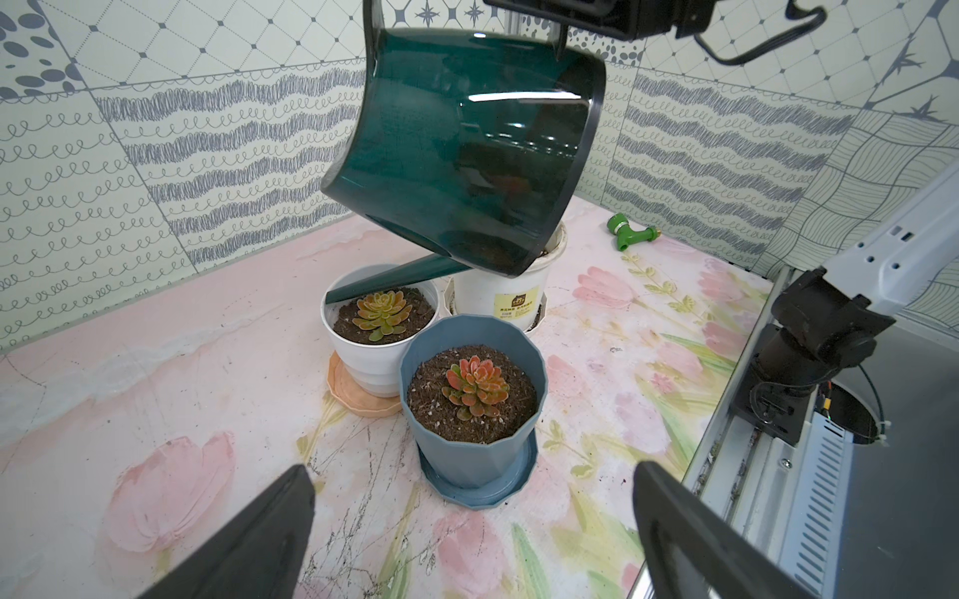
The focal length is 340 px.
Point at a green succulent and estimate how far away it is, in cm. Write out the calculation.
Position in the image: (384, 310)
Endpoints: (374, 293), (389, 334)
Size in pixels = sqrt((389 - 374)^2 + (334 - 293)^2) = 44 px
True size: about 4.8 cm
Depth = focal length * true size / size in pixels = 340 * 4.8 / 44 = 37.1 cm
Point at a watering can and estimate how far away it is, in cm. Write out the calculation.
Position in the image: (461, 163)
Endpoints: (345, 149), (568, 201)
Size in pixels = sqrt((568 - 345)^2 + (201 - 149)^2) = 229 px
True size: about 14.4 cm
Depth = focal length * true size / size in pixels = 340 * 14.4 / 229 = 21.4 cm
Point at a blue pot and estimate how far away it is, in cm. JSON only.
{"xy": [471, 464], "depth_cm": 28.3}
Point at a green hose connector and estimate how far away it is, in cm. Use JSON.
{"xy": [617, 225], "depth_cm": 70.6}
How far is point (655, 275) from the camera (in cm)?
62.7
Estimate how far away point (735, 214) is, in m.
0.689
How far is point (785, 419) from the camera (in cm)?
41.1
